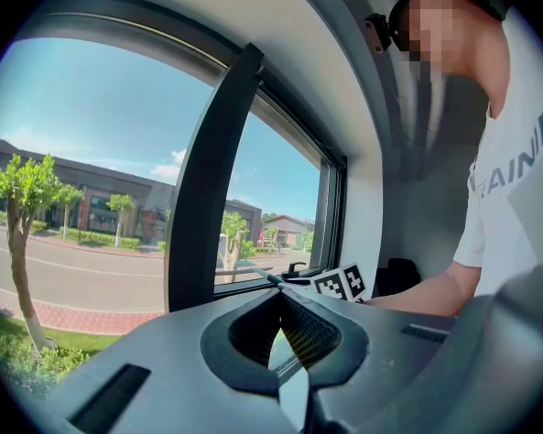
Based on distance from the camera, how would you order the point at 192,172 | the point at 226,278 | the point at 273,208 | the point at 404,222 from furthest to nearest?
1. the point at 404,222
2. the point at 273,208
3. the point at 226,278
4. the point at 192,172

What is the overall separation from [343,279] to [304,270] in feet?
2.06

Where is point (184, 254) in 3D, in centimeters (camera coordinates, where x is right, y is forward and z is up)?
(-18.6, 26.6, -7.8)

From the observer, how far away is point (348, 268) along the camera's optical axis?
8.62 inches

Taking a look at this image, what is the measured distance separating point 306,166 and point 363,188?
0.45 m

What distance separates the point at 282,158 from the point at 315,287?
1.942 ft

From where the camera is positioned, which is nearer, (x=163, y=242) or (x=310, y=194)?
(x=163, y=242)

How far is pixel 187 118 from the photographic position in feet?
1.04

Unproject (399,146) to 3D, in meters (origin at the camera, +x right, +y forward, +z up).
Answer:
(1.136, 0.879, 0.652)

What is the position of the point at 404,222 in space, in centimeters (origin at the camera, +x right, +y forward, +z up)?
(163.4, 129.3, -6.4)

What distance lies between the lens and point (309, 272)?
77.6 cm

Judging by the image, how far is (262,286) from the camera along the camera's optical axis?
0.50 meters

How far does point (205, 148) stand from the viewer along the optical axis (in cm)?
29.0

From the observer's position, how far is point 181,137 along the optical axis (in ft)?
1.03

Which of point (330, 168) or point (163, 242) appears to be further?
point (330, 168)

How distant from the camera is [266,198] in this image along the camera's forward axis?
1.933ft

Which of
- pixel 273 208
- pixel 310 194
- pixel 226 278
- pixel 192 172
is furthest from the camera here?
pixel 310 194

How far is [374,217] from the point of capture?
0.77 meters

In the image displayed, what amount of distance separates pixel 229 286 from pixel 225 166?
379mm

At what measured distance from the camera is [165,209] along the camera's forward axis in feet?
0.98

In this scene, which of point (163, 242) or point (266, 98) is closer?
point (163, 242)

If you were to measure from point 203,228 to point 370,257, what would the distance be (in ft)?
3.08

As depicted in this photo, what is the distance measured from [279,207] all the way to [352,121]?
0.63m
